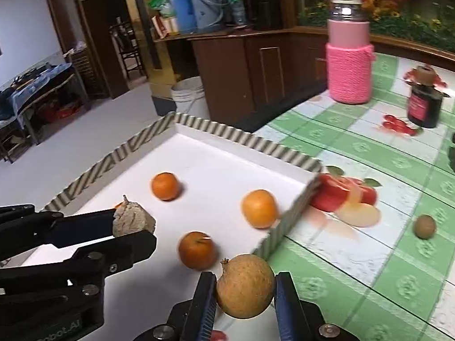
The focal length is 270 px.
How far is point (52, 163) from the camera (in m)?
2.155
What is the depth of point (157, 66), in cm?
191.7
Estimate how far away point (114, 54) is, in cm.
293.7
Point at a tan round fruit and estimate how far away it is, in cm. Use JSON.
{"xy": [244, 285], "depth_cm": 10.6}
